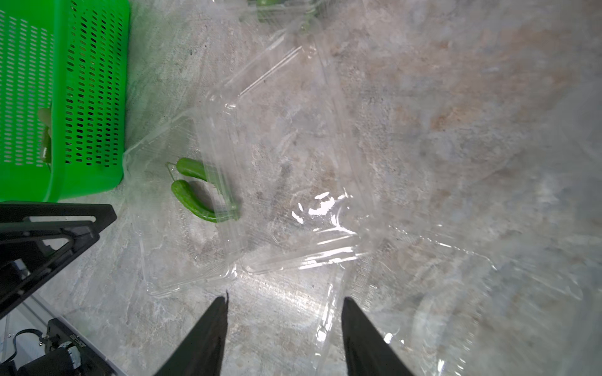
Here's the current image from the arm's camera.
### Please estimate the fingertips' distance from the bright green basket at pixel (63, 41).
37.9 cm

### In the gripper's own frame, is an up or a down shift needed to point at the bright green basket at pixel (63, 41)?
up

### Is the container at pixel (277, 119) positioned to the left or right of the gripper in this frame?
left

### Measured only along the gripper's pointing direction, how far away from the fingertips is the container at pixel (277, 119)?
19.1 cm

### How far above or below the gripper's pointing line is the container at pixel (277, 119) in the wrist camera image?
up: 4.4 cm

